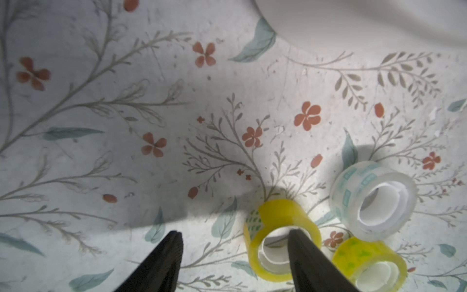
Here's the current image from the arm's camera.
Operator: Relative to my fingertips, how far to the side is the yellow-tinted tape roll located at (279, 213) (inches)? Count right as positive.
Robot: +1.2
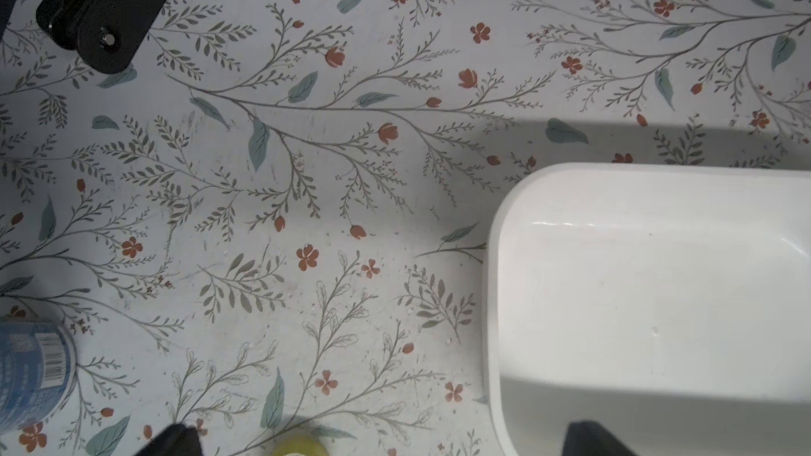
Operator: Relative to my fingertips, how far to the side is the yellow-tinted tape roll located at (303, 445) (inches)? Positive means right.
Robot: -1.8
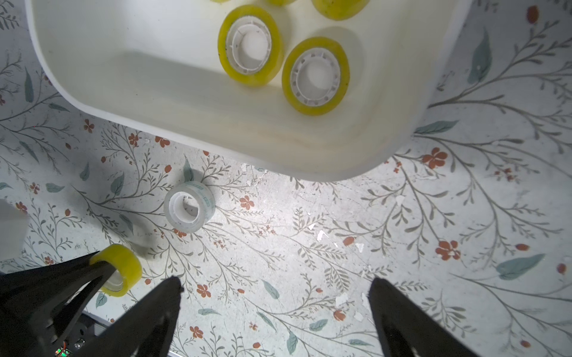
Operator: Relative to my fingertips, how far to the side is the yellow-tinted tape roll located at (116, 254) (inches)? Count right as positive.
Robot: -6.6
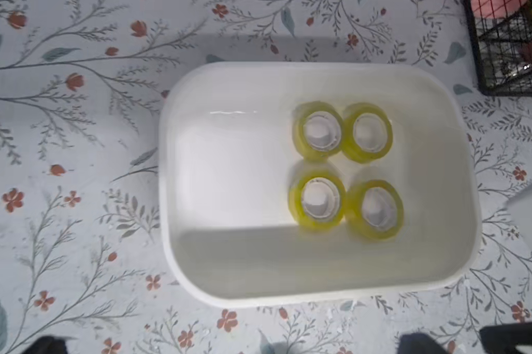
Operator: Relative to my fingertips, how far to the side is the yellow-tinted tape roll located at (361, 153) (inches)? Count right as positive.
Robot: +4.8
